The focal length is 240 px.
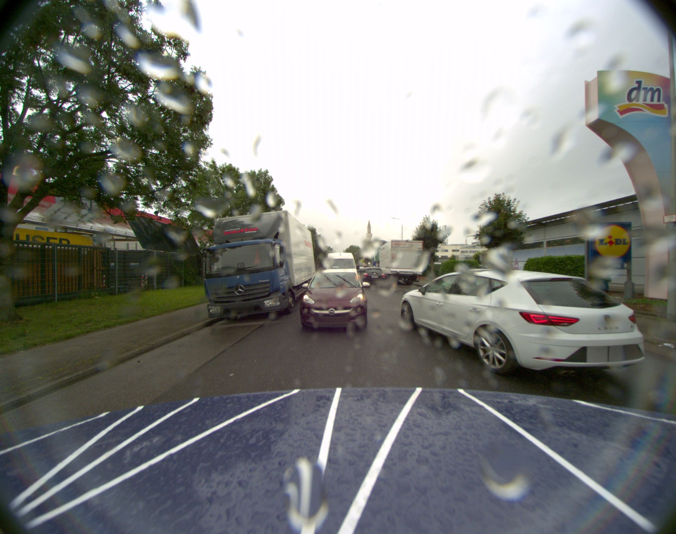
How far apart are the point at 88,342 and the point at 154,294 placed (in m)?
8.67

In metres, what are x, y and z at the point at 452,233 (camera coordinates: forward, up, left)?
(27.66, 4.25, -13.22)

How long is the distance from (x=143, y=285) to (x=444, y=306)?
1704 cm

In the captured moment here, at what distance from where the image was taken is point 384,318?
753cm

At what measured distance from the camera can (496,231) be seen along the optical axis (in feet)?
51.0

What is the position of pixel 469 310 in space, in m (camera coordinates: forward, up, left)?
(3.72, -0.63, -2.04)

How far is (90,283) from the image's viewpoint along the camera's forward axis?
1138 cm

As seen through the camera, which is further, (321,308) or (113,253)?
(113,253)

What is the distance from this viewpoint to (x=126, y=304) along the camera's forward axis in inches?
405

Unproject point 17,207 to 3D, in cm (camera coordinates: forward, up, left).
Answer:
(617, 162, 835)

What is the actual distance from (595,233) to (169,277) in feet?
72.5

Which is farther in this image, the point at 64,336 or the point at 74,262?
the point at 74,262

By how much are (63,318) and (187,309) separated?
11.3 ft

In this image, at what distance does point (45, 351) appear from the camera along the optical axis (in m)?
5.20

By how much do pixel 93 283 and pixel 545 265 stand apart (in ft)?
71.5

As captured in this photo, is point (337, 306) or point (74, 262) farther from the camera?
point (74, 262)

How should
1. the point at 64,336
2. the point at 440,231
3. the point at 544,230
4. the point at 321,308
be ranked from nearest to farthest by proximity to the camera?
the point at 321,308 < the point at 64,336 < the point at 544,230 < the point at 440,231

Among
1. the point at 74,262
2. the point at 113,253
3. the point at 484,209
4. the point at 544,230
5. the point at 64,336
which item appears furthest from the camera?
the point at 544,230

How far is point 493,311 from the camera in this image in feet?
10.9

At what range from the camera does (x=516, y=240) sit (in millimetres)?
15688

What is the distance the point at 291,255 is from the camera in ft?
27.7

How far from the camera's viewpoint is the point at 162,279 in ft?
50.2

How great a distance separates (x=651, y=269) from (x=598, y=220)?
8261mm
